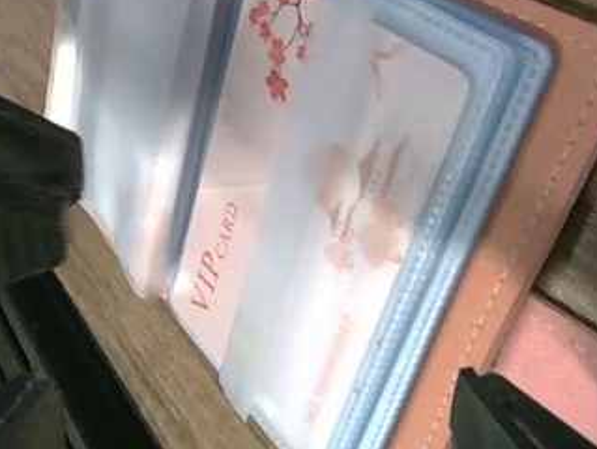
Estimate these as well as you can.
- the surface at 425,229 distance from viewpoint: 4.6 inches
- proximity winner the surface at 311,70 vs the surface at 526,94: the surface at 526,94
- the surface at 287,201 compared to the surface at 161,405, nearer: the surface at 287,201
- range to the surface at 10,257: 5.0 inches
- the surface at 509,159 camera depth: 4.2 inches
